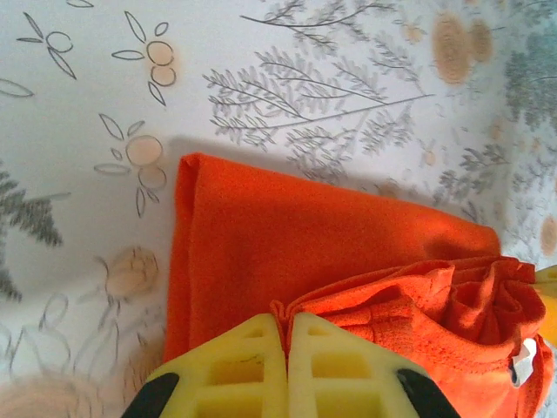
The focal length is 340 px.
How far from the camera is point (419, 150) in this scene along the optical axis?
211 mm

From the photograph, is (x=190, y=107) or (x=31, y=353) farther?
(x=190, y=107)

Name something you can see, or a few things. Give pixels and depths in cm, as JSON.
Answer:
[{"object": "small white label", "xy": [522, 360], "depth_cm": 16.8}]

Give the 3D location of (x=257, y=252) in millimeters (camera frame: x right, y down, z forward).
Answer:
(-10, 18, 138)

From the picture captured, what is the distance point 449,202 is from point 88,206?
0.706 ft

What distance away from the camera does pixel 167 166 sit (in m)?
0.127

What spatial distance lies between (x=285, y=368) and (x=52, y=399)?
92mm

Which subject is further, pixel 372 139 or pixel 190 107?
pixel 372 139

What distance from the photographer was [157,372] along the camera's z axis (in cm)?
6.5

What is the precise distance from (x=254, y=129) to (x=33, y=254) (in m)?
0.092

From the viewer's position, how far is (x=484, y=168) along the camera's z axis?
25.6 centimetres

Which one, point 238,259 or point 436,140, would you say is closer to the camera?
point 238,259

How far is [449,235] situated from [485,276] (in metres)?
0.029

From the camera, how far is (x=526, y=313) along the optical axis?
0.185 metres

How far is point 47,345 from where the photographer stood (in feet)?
0.352

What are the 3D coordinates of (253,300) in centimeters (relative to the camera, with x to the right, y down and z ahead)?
(-1.1, 3.6, 13.5)

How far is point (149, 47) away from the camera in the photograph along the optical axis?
0.122m

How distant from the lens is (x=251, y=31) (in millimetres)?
145
